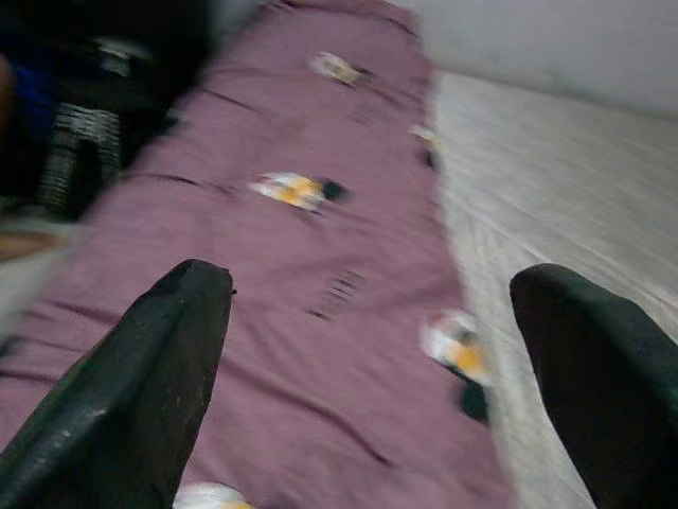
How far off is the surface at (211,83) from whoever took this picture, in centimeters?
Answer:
88.0 centimeters.
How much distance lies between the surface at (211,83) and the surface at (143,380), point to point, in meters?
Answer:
0.927 meters.
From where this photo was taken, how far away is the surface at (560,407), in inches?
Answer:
3.3 inches.
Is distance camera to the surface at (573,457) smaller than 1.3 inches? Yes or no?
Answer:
No.
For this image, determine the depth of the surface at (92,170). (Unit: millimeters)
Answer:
1013 millimeters.
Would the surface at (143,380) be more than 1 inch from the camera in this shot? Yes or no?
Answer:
Yes.
